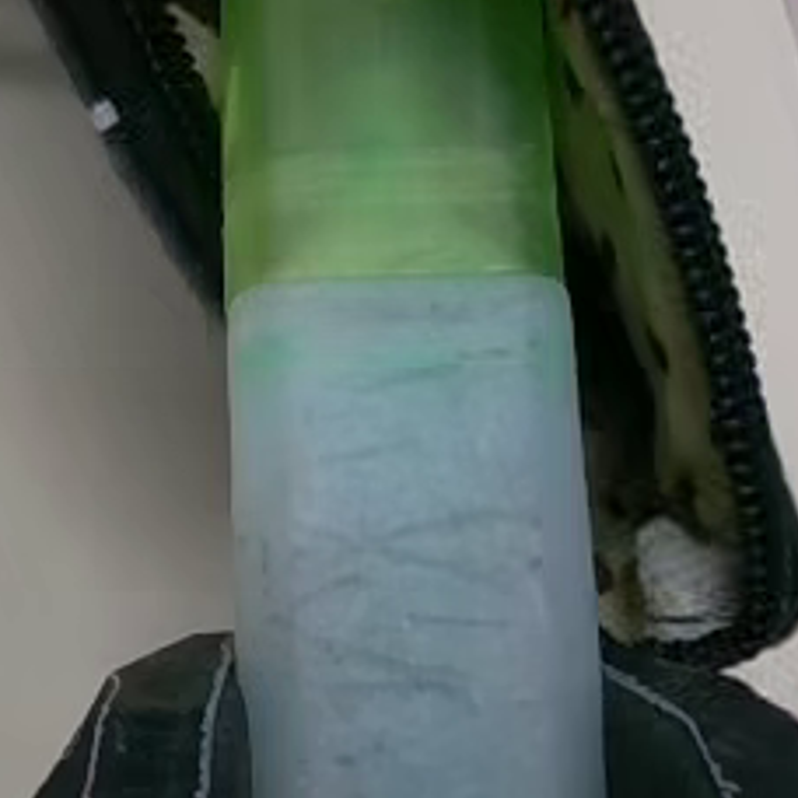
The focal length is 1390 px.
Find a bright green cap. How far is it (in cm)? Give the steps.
Location: (383, 19)
Endpoints: (226, 99), (544, 79)
Apparent size = sqrt((544 - 226)^2 + (99 - 79)^2) = 319 px
Actual size: about 2.2 cm
Distance = focal length * actual size / apparent size = 1390 * 2.2 / 319 = 9.6 cm
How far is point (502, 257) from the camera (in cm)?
9.3
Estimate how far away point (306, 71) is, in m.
0.096
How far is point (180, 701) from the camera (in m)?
0.084
